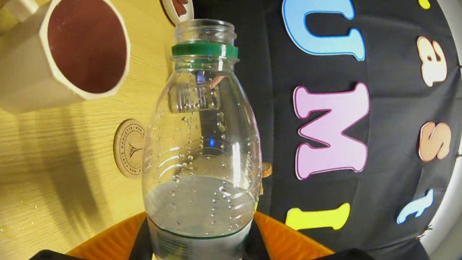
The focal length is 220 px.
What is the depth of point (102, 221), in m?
0.214
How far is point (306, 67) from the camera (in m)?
0.656
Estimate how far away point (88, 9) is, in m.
0.113
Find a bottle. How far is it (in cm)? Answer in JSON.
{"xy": [200, 155], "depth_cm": 9.0}
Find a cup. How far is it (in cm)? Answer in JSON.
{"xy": [48, 72], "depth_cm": 8.1}
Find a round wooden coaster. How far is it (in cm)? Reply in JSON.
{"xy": [129, 139], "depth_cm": 30.5}
